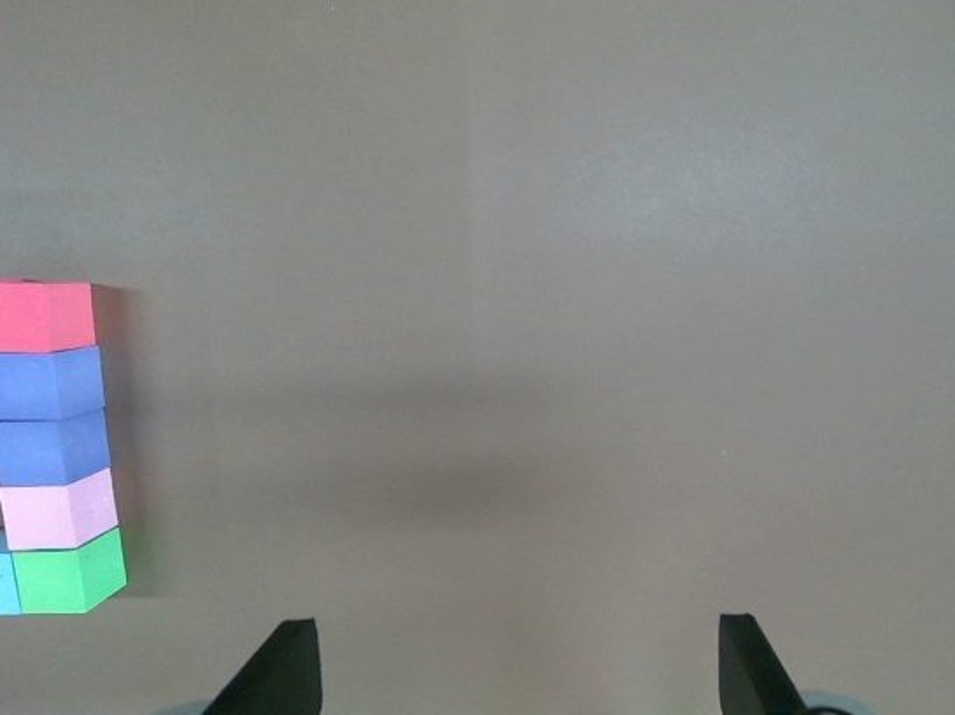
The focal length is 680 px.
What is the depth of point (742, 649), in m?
0.132
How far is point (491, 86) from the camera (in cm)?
60.1
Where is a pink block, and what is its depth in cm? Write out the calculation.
Location: (44, 517)
Edge pixels: (55, 487), (65, 548)
Size in pixels = √((65 − 55)² + (548 − 487)²) = 62 px
True size ≈ 5.7 cm
Distance = focal length × true size / size in pixels = 680 × 5.7 / 62 = 62.5 cm
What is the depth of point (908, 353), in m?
0.636
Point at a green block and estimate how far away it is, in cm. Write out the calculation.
Location: (60, 580)
Edge pixels: (66, 550), (81, 612)
Size in pixels = √((81 − 66)² + (612 − 550)²) = 64 px
True size ≈ 6.0 cm
Distance = focal length × true size / size in pixels = 680 × 6.0 / 64 = 63.8 cm
